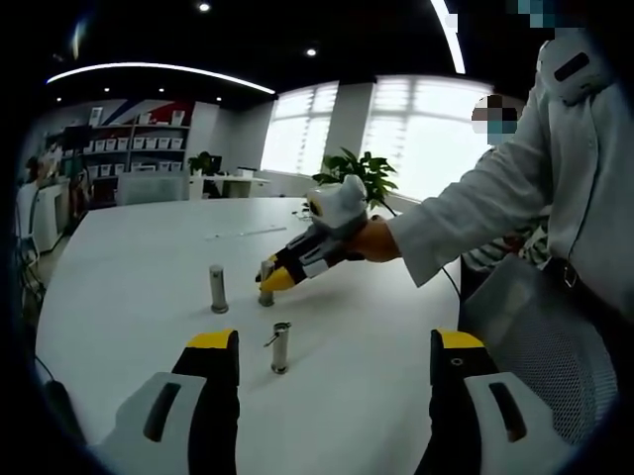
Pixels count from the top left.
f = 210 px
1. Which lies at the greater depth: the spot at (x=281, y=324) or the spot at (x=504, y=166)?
Measured from the camera, the farther of the spot at (x=281, y=324) and the spot at (x=504, y=166) is the spot at (x=504, y=166).
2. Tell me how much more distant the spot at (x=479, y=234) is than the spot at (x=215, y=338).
The extra depth of the spot at (x=479, y=234) over the spot at (x=215, y=338) is 15.9 cm.
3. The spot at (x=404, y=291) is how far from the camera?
Relative to the camera, the spot at (x=404, y=291) sits at a depth of 41.9 cm.
